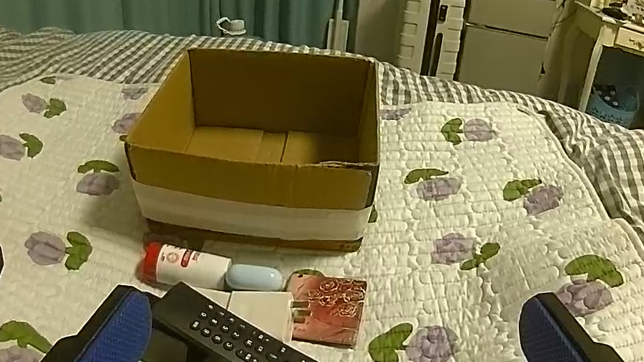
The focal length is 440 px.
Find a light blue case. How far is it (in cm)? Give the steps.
Position in the image: (254, 277)
Endpoints: (225, 276), (283, 279)
Span in the image = √((283 - 225)² + (279 - 276)²) = 58 px
Physical span ≈ 4.8 cm
Depth = focal length × physical span / span in the image = 440 × 4.8 / 58 = 36.4 cm
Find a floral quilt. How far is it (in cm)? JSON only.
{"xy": [482, 256], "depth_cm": 39.6}
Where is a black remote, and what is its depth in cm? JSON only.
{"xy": [252, 345], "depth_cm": 29.2}
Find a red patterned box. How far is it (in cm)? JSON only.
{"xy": [331, 309], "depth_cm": 35.9}
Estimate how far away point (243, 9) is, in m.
2.427
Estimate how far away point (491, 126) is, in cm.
56.1
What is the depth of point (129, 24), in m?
1.737
